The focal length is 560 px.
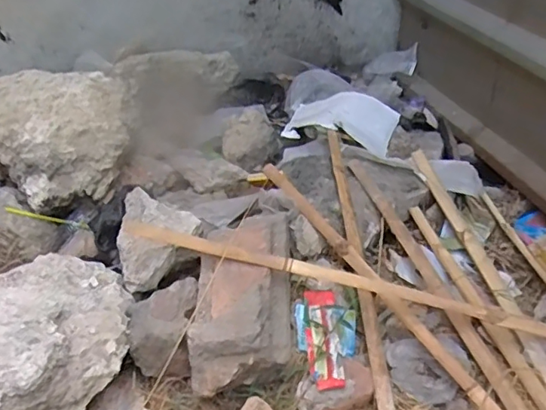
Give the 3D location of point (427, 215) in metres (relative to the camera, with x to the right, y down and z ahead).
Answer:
(0.331, 0.022, 1.186)

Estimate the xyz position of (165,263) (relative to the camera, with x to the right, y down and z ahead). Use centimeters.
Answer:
(-19.4, 10.5, 100.1)

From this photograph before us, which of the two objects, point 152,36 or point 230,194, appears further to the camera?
point 152,36

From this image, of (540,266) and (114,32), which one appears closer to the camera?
(540,266)

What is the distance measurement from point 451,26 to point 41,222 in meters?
1.053

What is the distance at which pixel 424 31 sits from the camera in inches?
57.97

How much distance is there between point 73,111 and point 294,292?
56.8 cm

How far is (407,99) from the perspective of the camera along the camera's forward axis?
154.6 cm

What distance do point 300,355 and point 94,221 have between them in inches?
18.98

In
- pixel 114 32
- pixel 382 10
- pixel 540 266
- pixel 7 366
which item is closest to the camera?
pixel 7 366

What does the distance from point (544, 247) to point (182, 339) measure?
0.714m

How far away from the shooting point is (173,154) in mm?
1335

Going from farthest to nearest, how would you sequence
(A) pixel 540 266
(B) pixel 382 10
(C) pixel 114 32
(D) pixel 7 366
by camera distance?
(B) pixel 382 10
(C) pixel 114 32
(A) pixel 540 266
(D) pixel 7 366

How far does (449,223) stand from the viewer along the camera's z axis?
3.836ft

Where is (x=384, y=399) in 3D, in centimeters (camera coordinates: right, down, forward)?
(17.3, 30.1, 86.1)

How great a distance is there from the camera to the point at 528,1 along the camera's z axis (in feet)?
3.615

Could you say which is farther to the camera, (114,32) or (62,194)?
(114,32)

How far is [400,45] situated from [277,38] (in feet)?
1.174

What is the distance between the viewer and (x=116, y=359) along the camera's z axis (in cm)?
85.5

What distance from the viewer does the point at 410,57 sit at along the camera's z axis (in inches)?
59.83

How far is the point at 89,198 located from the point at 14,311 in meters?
0.369

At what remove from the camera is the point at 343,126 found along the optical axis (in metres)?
1.321

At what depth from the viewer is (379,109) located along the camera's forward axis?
1.430 metres
